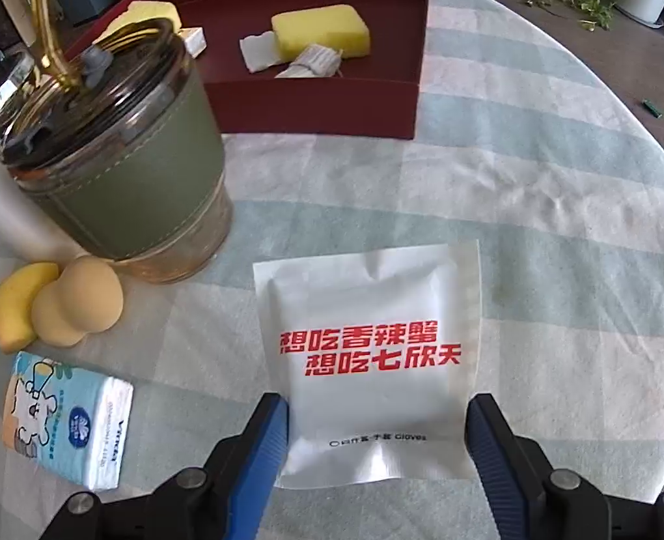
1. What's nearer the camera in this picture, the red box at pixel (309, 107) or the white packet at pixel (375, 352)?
white packet
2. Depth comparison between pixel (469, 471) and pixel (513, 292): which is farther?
pixel (513, 292)
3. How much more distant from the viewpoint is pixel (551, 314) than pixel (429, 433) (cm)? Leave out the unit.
4.9
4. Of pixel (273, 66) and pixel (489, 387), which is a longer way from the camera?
pixel (273, 66)
